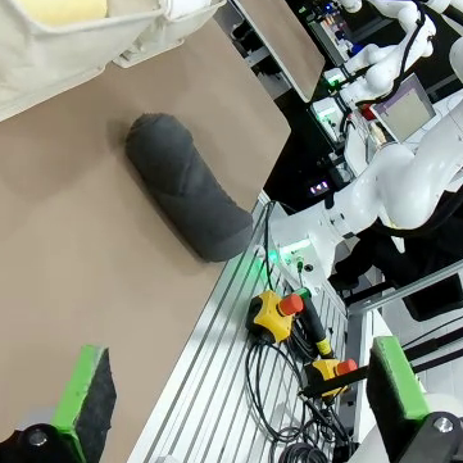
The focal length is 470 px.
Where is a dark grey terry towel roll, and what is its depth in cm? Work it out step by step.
Position in the image: (178, 178)
Edges: (138, 119), (237, 254)
Size in pixels = √((237 − 138)² + (254 − 119)²) = 167 px
Actual size ≈ 20.8 cm
Depth = focal length × actual size / size in pixels = 470 × 20.8 / 167 = 58.5 cm
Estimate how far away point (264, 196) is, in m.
1.206
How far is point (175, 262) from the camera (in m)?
0.561
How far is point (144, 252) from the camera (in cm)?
52.3
